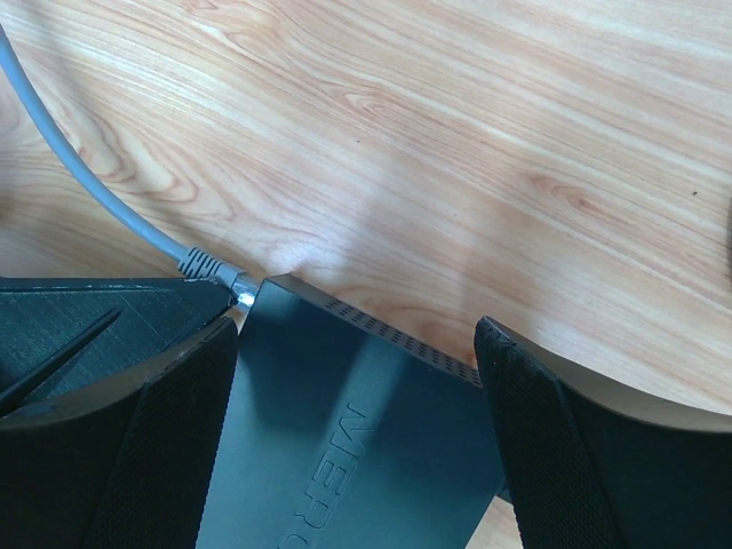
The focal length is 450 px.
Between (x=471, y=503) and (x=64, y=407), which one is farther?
(x=471, y=503)

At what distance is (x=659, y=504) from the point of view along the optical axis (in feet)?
0.20

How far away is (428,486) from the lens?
143 mm

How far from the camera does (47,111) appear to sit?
0.18 metres

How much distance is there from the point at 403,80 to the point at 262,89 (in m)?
0.05

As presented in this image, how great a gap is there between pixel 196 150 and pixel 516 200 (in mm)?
125

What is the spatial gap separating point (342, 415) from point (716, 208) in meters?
0.14

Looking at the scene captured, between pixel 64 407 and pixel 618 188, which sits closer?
pixel 64 407

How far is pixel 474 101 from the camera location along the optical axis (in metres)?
0.16

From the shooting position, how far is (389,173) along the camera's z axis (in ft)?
0.54

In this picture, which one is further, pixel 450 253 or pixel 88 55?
pixel 88 55

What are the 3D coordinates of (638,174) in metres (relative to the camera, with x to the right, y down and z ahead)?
(0.095, -0.033, 0.149)

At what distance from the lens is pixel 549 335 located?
15.8cm

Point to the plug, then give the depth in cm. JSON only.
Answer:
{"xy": [222, 275], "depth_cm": 16.3}

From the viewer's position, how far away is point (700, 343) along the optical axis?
0.15 meters

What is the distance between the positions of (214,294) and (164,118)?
0.262 feet

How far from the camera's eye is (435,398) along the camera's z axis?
0.460 ft

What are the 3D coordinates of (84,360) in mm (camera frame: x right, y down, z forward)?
(-87, 28, 138)
